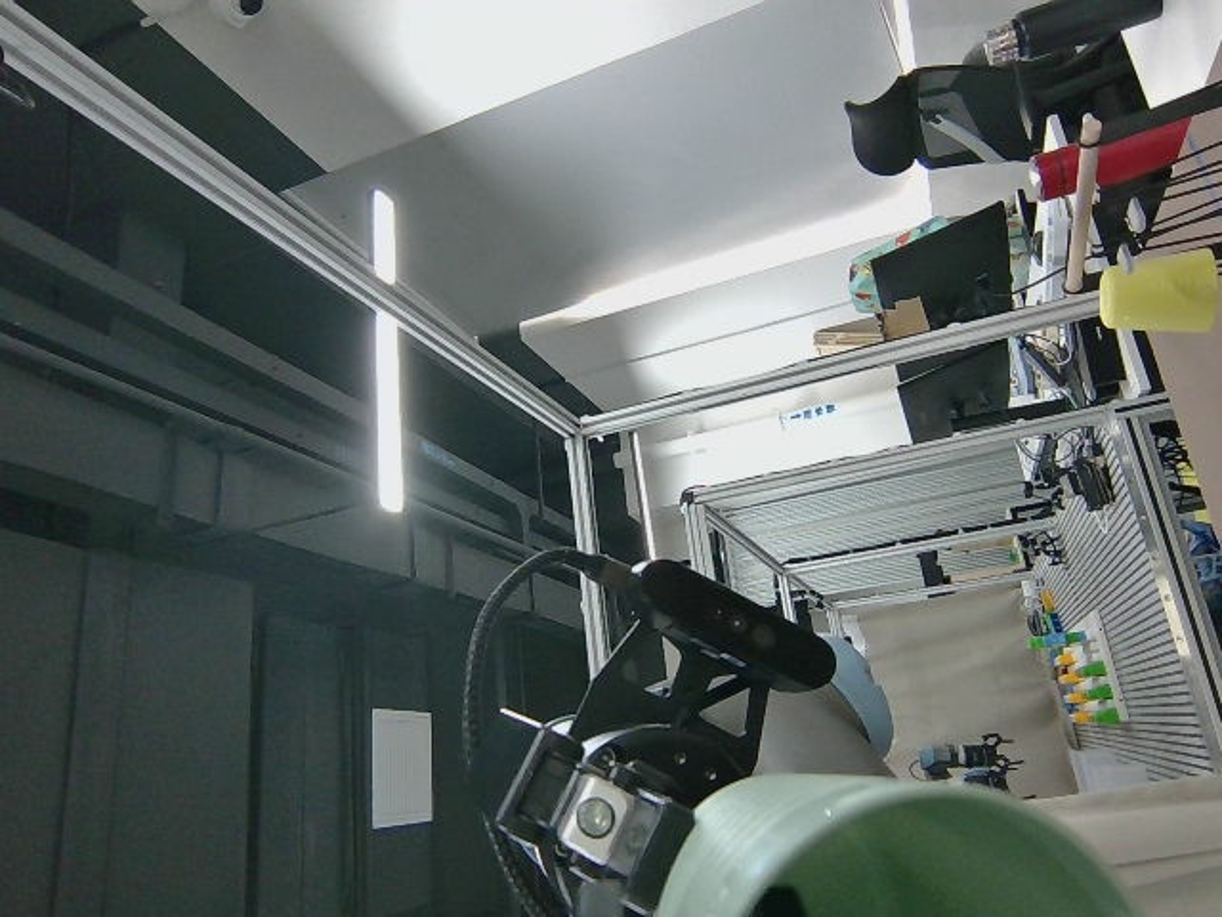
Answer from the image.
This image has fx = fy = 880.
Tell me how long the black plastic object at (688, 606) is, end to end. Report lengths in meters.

0.08 metres

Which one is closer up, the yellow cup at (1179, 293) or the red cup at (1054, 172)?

the yellow cup

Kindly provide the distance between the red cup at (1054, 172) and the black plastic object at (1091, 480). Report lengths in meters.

1.02 metres

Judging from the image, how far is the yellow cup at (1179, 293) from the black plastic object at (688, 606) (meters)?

0.67 metres

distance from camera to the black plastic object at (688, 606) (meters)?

0.34 metres

